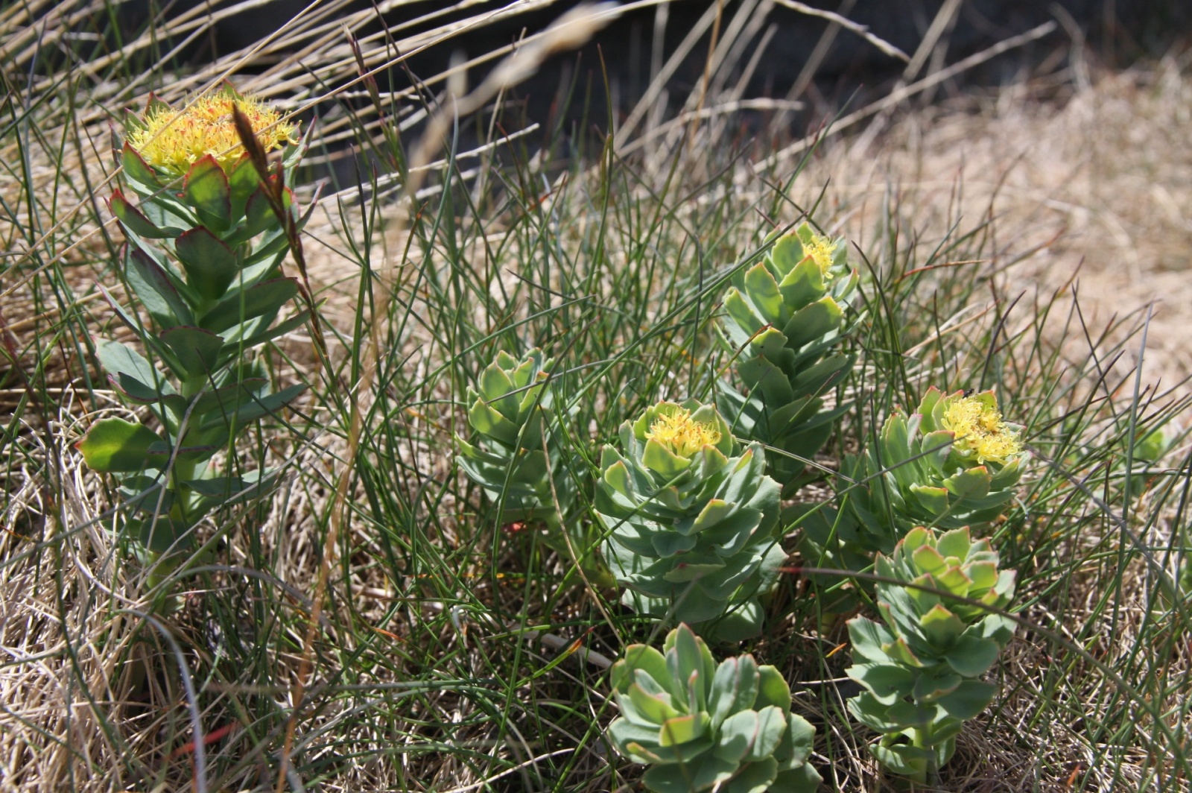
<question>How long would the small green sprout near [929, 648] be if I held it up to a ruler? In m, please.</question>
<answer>0.072</answer>
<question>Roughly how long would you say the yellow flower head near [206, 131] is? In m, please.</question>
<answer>0.051</answer>
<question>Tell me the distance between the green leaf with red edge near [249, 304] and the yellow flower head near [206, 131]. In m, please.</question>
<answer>0.054</answer>
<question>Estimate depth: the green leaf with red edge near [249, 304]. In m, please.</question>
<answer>0.388</answer>
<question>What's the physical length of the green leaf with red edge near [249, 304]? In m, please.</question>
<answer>0.034</answer>
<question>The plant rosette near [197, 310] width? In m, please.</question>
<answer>0.063</answer>
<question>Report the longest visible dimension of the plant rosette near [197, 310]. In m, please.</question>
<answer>0.149</answer>
